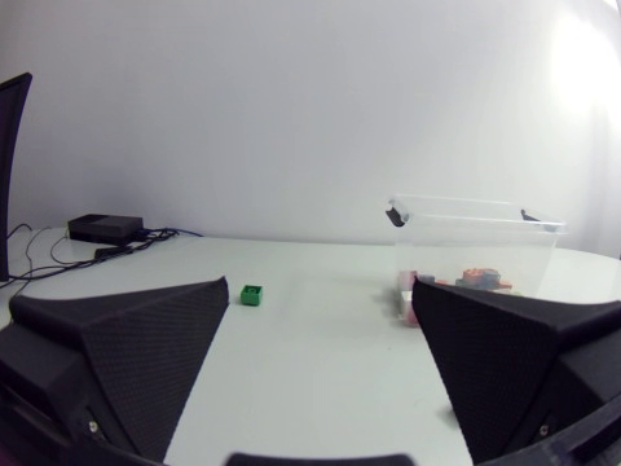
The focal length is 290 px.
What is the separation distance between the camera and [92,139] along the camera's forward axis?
75.7 centimetres

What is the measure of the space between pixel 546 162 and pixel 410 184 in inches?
20.59

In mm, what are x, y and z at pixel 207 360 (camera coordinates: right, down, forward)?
(-129, 161, 328)

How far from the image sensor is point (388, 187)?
77.5cm

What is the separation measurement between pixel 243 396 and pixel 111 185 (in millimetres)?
847

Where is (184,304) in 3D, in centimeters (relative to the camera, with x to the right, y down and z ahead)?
(-3.5, 2.1, 7.5)

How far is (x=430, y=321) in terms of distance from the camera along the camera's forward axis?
0.089 meters

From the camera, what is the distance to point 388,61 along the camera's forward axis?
0.676m

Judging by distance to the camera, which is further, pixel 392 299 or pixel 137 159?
pixel 137 159

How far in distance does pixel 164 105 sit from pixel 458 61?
87.1 cm

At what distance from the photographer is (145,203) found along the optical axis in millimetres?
812

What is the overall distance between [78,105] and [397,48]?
1075 mm

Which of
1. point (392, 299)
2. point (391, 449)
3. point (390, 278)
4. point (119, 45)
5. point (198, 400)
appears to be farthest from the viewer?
point (119, 45)

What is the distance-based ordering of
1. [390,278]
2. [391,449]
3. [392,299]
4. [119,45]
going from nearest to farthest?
[391,449]
[392,299]
[390,278]
[119,45]

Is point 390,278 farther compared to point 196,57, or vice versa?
point 196,57

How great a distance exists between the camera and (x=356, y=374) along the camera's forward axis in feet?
1.047

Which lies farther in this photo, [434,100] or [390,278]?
[434,100]

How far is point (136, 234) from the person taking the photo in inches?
28.90

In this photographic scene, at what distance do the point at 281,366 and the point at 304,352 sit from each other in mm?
41

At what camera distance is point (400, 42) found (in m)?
0.656

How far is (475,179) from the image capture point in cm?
75.7

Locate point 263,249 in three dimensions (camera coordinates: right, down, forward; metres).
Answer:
(-0.121, 0.042, 0.747)

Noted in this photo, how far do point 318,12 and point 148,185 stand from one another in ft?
2.344
